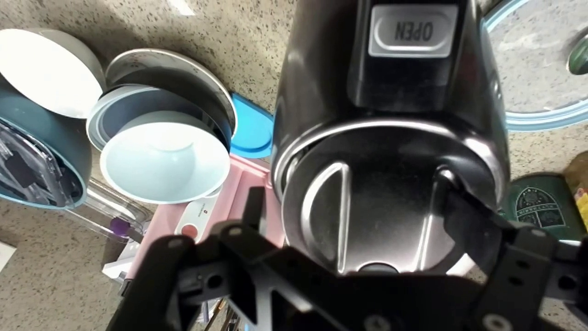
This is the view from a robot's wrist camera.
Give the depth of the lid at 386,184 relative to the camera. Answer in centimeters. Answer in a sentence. The distance from the camera to the lid at 386,184 is 16.3 cm.
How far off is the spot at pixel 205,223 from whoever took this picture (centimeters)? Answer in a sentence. Along the camera's viewing axis, the spot at pixel 205,223 is 46.4 cm out.
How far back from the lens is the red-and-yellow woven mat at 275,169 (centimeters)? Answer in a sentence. I can't tell, because I don't see any red-and-yellow woven mat.
